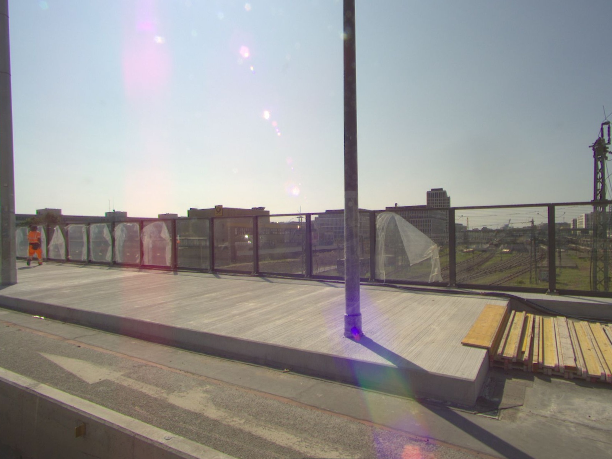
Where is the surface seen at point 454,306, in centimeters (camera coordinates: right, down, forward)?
(273, 135, 675)

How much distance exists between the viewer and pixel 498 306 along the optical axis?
6489 millimetres

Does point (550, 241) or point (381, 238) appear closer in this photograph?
point (550, 241)

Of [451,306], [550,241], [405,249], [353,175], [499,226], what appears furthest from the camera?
[405,249]

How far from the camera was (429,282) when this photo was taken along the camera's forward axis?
351 inches

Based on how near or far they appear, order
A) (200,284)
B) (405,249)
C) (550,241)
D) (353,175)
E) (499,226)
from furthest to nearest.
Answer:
(200,284) > (405,249) > (499,226) > (550,241) > (353,175)

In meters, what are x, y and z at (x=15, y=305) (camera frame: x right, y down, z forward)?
(-6.78, 1.72, 9.00)

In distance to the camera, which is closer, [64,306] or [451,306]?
[451,306]

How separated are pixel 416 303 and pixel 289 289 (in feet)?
10.4

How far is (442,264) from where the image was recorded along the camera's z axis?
8922 millimetres

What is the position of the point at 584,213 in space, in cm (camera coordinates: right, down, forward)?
(558, -31, 731)

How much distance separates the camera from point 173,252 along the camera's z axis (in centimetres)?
1414

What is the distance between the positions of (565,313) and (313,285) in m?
5.38

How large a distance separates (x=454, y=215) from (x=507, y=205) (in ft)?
3.61

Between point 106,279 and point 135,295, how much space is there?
3.44 metres

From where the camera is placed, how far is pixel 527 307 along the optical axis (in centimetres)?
718

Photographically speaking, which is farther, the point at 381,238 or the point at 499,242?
the point at 381,238

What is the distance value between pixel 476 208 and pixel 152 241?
12.0 metres

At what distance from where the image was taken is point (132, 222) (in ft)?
50.5

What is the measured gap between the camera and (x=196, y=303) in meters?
7.58

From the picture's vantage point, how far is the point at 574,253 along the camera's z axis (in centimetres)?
744

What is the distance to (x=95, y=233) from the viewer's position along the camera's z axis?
1745 centimetres

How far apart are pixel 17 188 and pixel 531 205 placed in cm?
1385
